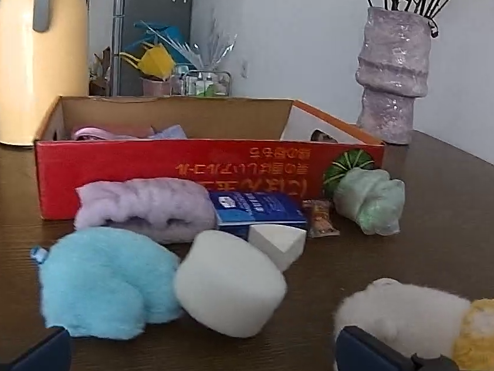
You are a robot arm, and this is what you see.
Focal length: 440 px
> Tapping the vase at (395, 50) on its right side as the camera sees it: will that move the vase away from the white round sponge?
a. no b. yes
a. no
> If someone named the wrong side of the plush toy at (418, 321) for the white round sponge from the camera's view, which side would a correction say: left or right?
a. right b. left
b. left
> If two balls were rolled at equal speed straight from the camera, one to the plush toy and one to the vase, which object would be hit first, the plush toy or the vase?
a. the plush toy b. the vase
a. the plush toy
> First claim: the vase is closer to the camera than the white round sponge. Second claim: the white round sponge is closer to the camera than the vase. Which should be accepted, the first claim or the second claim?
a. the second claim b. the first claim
a. the second claim
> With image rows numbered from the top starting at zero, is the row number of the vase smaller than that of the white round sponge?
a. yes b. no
a. yes
